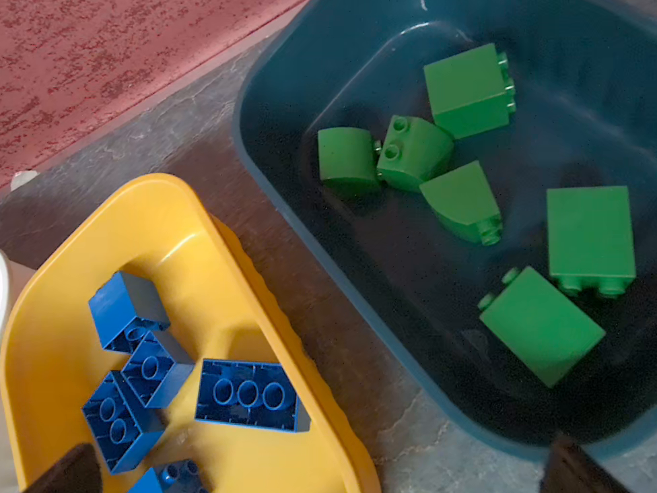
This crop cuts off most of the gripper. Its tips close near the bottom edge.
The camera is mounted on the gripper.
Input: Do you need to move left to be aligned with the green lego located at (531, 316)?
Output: No.
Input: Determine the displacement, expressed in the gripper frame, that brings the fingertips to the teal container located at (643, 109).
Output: 15.8 centimeters right, 3.2 centimeters up, 14.9 centimeters forward.
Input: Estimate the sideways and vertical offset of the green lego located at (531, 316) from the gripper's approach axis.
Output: 9.6 centimeters right, 3.9 centimeters down.
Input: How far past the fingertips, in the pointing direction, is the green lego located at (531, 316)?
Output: Roughly 9.5 centimeters.
